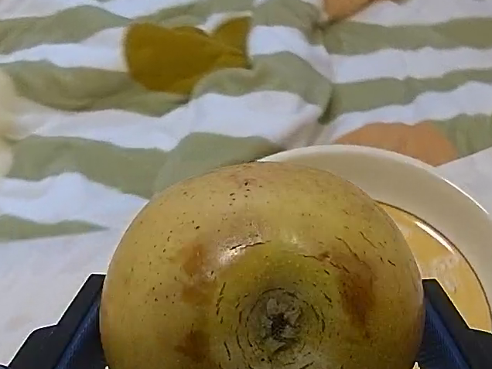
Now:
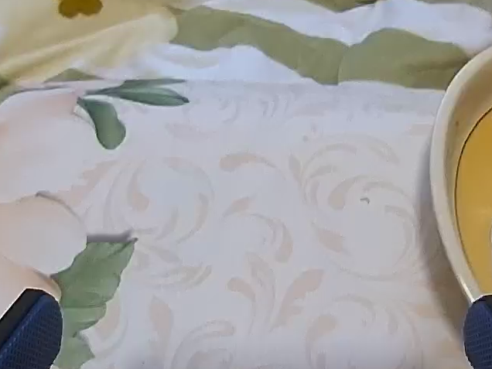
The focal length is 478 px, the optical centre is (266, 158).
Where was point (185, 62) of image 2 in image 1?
[19, 195]
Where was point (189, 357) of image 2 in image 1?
out of view
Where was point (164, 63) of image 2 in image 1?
[2, 199]
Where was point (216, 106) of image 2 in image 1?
[0, 273]
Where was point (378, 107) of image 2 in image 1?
hidden
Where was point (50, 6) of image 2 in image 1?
out of view
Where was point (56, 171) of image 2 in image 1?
out of view
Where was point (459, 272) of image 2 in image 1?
out of view
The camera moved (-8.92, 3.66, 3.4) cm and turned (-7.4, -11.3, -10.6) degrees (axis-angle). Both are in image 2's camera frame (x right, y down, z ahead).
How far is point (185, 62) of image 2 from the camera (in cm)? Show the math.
In image 1: (19, 195)
Lens distortion: too large to triangulate
Estimated depth ≈ 50.5 cm
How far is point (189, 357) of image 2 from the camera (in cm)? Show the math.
In image 1: out of view, so can't triangulate
Estimated depth ≈ 18.0 cm
